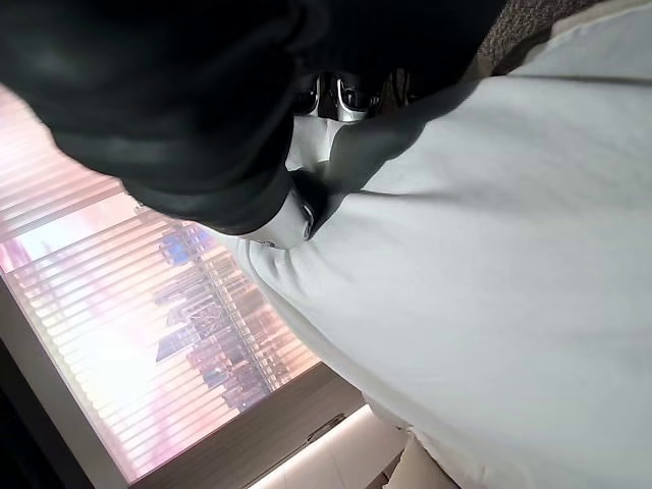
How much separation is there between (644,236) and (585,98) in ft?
0.139

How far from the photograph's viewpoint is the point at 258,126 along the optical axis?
0.073 m

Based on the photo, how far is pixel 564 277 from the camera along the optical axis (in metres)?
0.093

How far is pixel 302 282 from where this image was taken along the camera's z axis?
4.35 inches

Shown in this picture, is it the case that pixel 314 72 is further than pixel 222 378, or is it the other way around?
pixel 222 378

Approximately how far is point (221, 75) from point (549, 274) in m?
0.100

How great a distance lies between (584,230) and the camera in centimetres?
9.2

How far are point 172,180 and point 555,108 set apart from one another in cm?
10.7

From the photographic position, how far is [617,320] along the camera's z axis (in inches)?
3.50

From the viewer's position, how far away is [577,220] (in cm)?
9.2

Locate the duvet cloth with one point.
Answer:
(489, 256)

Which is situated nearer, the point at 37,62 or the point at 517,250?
the point at 37,62

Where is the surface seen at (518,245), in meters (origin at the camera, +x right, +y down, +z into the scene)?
(0.061, -0.004, 0.095)

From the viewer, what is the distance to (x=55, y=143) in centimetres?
6.1

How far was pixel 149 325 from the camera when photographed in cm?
110.4

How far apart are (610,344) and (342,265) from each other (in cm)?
7.8

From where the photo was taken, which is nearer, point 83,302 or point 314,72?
point 314,72

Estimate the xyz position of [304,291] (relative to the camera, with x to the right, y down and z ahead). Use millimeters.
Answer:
(-2, 11, 111)
